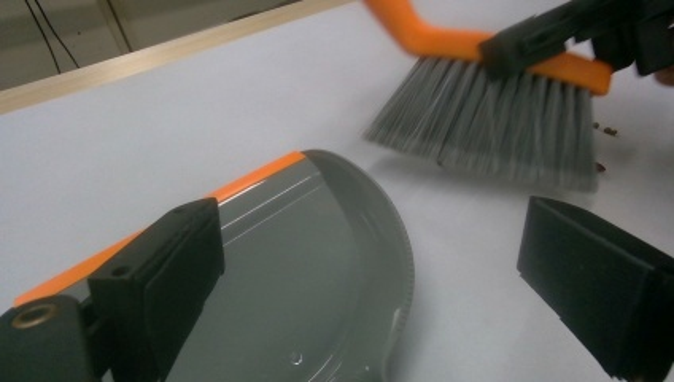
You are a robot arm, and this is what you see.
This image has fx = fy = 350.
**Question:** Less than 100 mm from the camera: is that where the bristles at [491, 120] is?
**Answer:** no

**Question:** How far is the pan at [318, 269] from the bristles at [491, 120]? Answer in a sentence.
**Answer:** The pan at [318, 269] and the bristles at [491, 120] are 131 mm apart.

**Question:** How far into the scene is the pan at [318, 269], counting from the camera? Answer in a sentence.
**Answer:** The pan at [318, 269] sits 187 mm from the camera.

